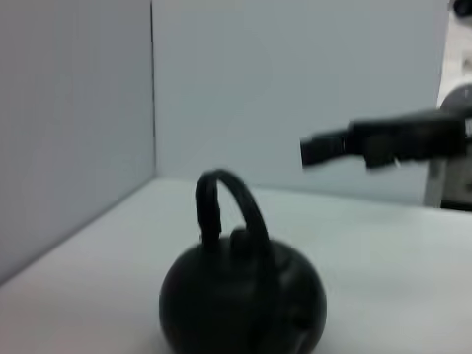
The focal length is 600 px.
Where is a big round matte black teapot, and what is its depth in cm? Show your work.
Position in the image: (242, 297)
Opposite edges: (177, 260), (325, 311)
Size in pixels = sqrt((325 - 177)^2 + (311 - 260)^2) = 157 px
Actual size: about 11.9 cm
Distance = focal length * actual size / size in pixels = 600 * 11.9 / 157 = 45.5 cm
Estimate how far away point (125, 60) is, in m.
0.80
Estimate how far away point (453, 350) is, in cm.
50.6
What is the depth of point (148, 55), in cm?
85.6
